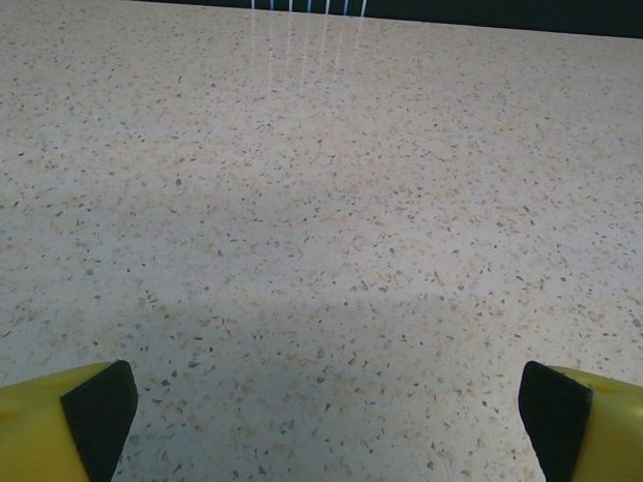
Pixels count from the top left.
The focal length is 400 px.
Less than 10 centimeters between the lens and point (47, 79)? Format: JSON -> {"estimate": false}
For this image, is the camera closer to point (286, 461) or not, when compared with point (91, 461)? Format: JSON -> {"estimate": false}
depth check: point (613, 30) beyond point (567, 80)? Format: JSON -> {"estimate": true}
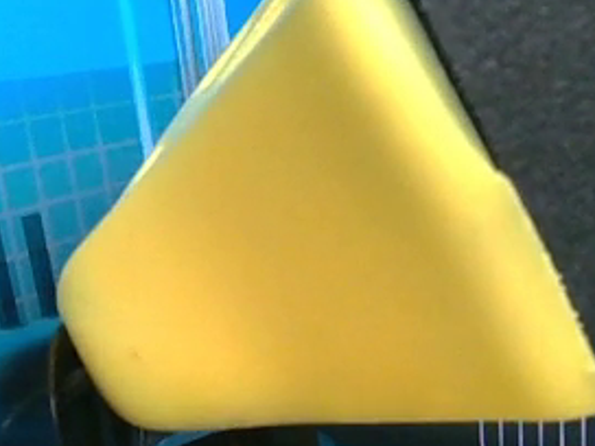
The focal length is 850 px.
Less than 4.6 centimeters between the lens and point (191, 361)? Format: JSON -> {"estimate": false}
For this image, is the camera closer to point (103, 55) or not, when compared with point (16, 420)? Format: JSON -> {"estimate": false}
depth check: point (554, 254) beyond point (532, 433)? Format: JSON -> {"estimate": false}
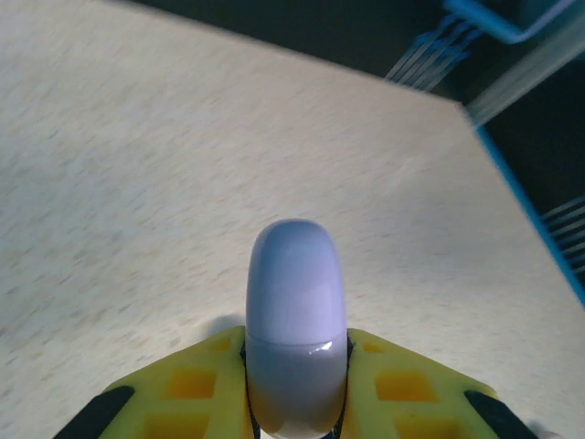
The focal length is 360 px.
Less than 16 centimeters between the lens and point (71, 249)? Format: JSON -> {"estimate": false}
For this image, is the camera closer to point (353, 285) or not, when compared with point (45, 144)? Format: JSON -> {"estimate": false}
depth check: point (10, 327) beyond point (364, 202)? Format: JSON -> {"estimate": false}
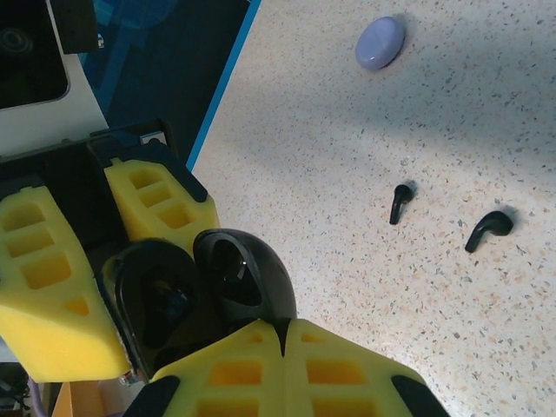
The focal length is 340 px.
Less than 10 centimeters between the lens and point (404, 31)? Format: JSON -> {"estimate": false}
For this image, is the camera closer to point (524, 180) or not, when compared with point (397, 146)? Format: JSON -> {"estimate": true}
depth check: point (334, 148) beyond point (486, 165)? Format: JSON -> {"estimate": true}
